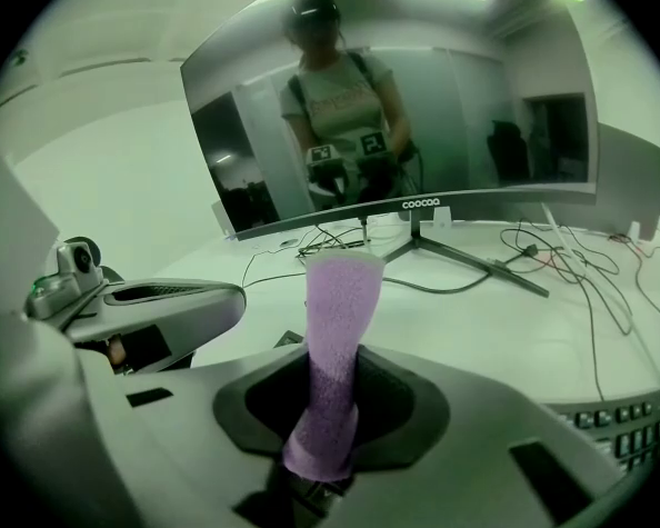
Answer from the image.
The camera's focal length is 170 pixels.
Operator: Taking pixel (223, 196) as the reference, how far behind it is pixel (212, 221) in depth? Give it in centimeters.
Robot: Roughly 149.0 centimeters.
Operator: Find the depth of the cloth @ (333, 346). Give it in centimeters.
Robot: Roughly 9.2 centimeters.
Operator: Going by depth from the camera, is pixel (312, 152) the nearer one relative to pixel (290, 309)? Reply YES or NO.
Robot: YES.
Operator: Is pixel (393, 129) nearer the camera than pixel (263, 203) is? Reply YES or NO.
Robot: YES.
